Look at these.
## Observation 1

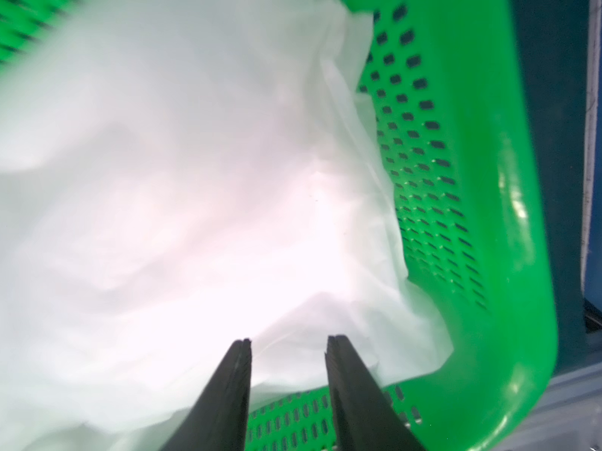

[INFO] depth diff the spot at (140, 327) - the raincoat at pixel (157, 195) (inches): 1.0
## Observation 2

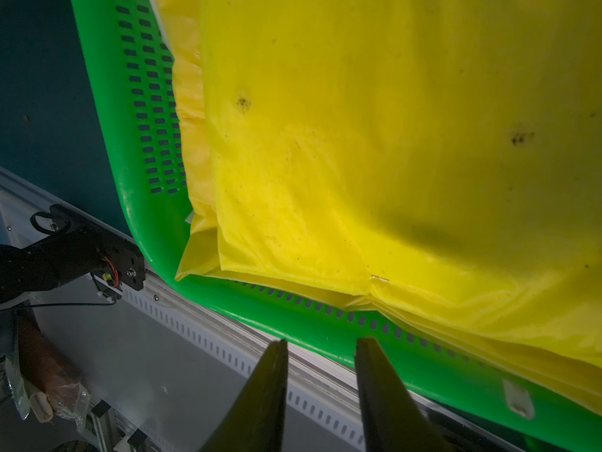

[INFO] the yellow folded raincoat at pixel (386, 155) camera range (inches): 4.3
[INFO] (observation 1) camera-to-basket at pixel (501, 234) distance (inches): 4.1
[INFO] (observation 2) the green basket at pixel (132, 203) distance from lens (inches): 7.6
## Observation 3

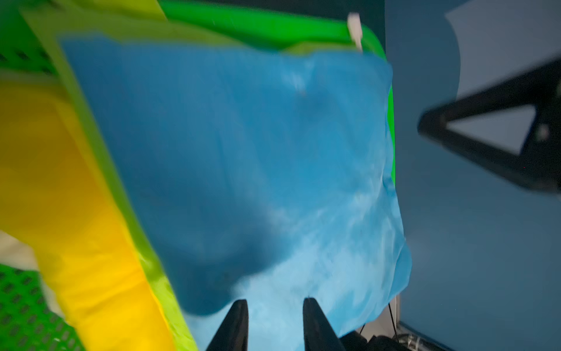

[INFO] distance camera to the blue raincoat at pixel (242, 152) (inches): 3.7
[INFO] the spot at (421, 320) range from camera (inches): 23.5
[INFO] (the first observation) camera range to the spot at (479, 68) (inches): 3.2
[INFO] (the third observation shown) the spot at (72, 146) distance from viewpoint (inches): 4.2
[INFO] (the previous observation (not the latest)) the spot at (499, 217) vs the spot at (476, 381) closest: spot at (499, 217)
